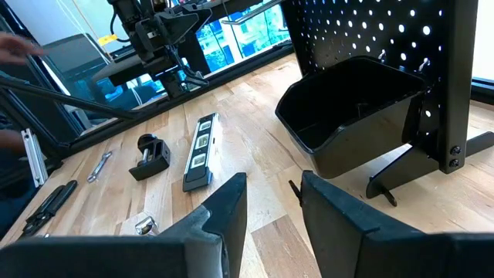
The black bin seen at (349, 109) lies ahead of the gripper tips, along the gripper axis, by 182 millimeters.
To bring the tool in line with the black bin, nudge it right.
